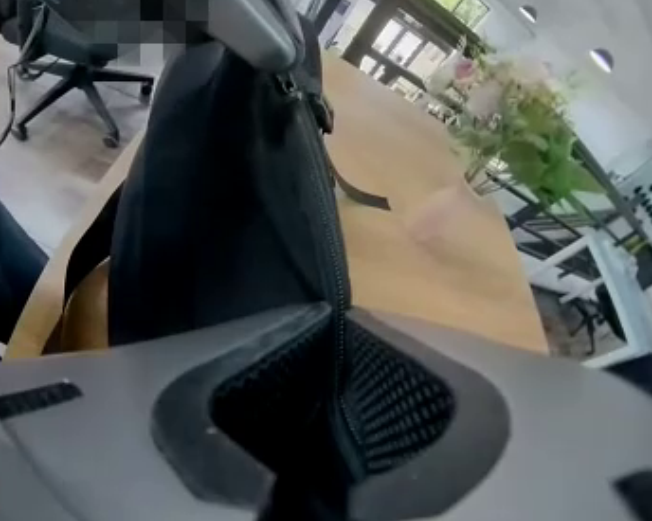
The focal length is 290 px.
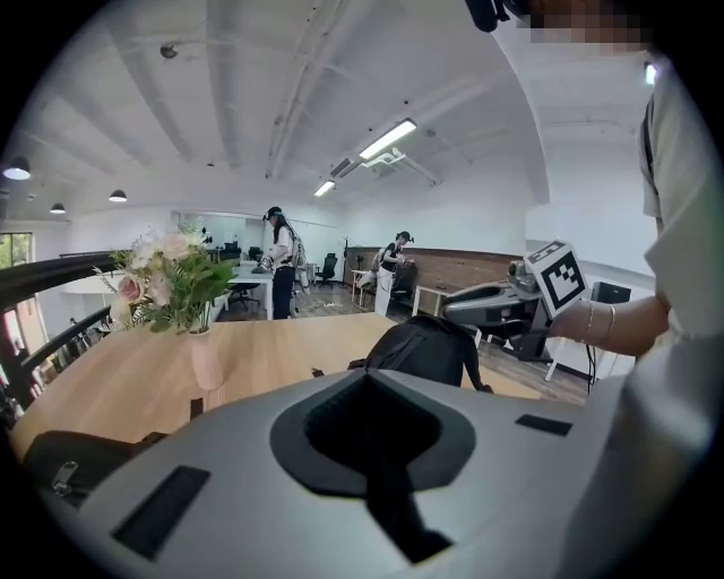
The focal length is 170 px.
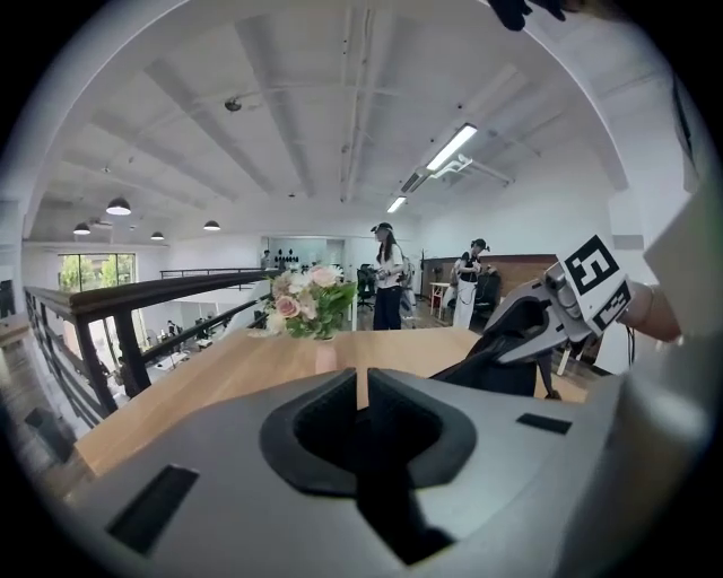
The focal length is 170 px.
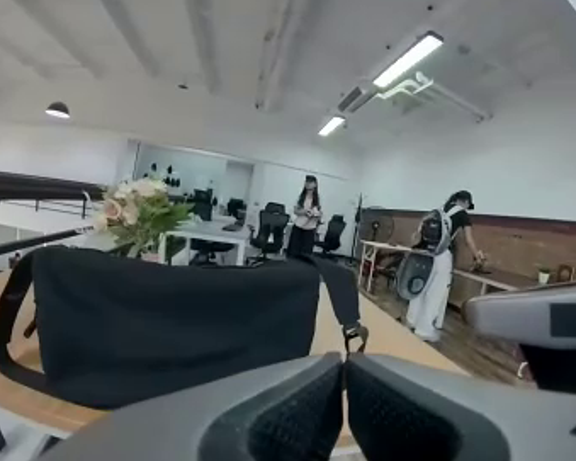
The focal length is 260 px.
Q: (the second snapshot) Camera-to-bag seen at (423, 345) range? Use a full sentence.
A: Along the camera's viewing axis, the bag seen at (423, 345) is 18.9 cm out.
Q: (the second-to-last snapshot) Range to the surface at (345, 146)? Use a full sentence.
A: In camera coordinates, the surface at (345, 146) has a depth of 270.1 cm.
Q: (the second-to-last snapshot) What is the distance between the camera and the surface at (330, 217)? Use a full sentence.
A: The camera sees the surface at (330, 217) at a depth of 535.9 cm.
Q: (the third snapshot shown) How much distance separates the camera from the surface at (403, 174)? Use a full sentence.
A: The surface at (403, 174) is at a depth of 364.0 cm.
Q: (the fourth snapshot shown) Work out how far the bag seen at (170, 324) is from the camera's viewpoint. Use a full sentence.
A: The photo places the bag seen at (170, 324) at a depth of 31.3 cm.
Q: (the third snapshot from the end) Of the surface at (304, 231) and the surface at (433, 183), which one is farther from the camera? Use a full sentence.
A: Of the pair the surface at (433, 183) and the surface at (304, 231), the one farther out is the surface at (304, 231).
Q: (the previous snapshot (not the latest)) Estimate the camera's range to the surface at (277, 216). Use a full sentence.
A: The z-distance from the camera to the surface at (277, 216) is 508.8 cm.
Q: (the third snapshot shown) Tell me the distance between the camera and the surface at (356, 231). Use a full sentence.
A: Along the camera's viewing axis, the surface at (356, 231) is 550.6 cm out.
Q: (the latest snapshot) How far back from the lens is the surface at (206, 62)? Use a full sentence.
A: Seen from the camera, the surface at (206, 62) lies at a depth of 424.0 cm.
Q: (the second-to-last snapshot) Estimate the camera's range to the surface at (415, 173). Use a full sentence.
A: The camera is separated from the surface at (415, 173) by 273.0 cm.
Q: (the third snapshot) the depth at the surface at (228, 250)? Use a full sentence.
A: The distance between the camera and the surface at (228, 250) comes out to 477.3 cm.
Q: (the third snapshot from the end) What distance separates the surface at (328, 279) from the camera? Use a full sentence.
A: The distance from the camera to the surface at (328, 279) is 558.5 cm.
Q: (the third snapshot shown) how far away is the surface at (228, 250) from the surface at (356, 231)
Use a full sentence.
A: The direct distance between the surface at (356, 231) and the surface at (228, 250) works out to 435.0 cm.
